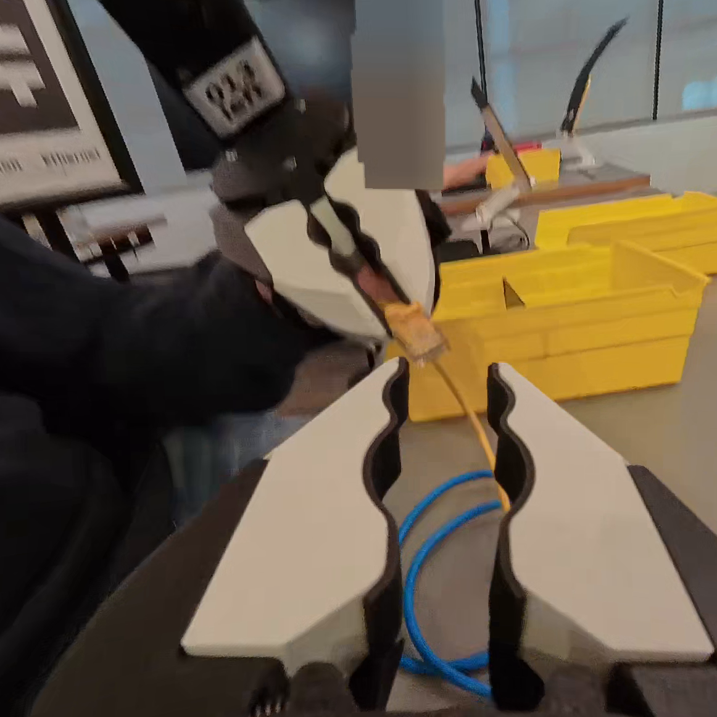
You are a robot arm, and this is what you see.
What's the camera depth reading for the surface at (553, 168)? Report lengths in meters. 1.96 meters
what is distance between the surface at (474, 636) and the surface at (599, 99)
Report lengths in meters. 5.43 meters
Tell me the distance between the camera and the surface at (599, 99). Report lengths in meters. 4.52 meters
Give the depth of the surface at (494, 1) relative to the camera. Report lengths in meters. 4.47 meters
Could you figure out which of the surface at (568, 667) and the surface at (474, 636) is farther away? the surface at (474, 636)
